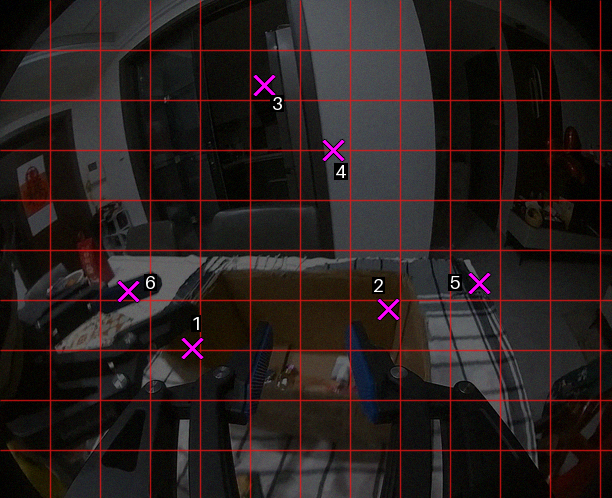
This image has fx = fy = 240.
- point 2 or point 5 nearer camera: point 2
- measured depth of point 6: 13.2cm
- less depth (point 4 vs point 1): point 1
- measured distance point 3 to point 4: 261.4cm
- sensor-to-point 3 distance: 266.0cm
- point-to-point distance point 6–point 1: 12.3cm
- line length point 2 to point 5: 31.0cm
